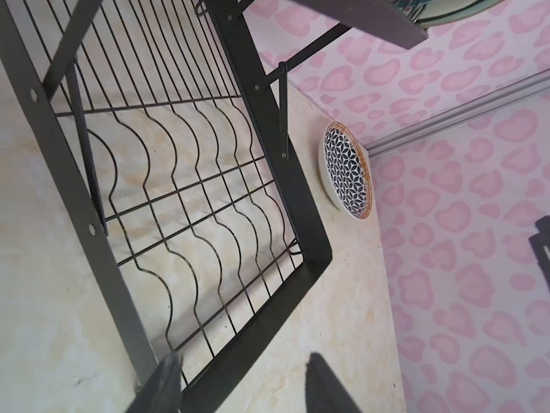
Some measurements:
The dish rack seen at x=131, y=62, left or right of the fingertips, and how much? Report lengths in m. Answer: 0.118 metres to the left.
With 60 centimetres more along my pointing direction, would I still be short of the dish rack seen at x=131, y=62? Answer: No.
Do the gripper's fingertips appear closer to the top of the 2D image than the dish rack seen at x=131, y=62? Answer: No.
